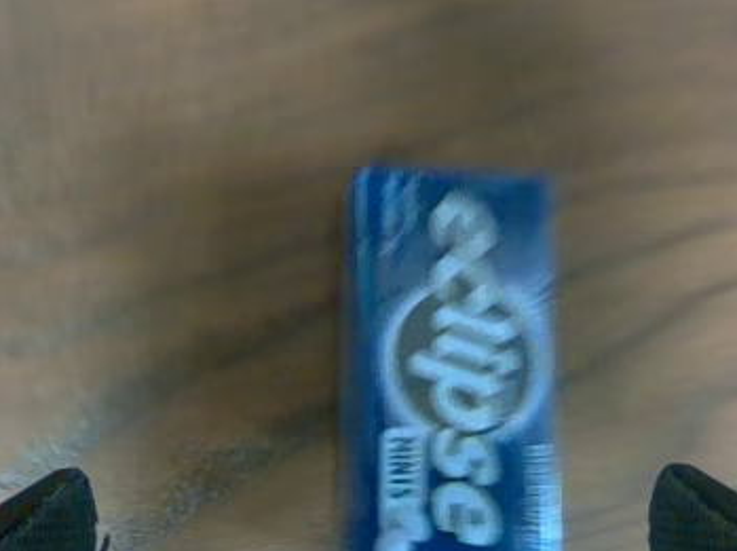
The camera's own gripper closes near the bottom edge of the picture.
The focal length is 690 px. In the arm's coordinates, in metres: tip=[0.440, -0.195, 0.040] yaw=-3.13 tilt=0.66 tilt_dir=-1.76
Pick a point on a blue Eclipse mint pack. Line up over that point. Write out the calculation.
Blue Eclipse mint pack: at (450, 467)
Spot straight below the gripper: (336, 500)
Offset right in the picture ≈ 0.020 m
Offset up in the picture ≈ 0.006 m
Picture right, in the arm's axes = (cos(yaw), sin(yaw)) = (cos(-3.13), sin(-3.13)) = (-1.000, -0.012)
Picture up, in the arm's axes = (-sin(yaw), cos(yaw)) = (0.012, -1.000)
Move = offset right × picture right + offset up × picture up = 0.020 × (-1.000, -0.012) + 0.006 × (0.012, -1.000) = (-0.020, -0.006) m
Target = tip + move = (0.440, -0.195) + (-0.020, -0.006) = (0.420, -0.201) m
Distance to move = √((-0.020)² + (-0.006)²) = 0.021 m
Lined up to begin with (within 0.02 m)? 0.021 ≥ 0.02, so no
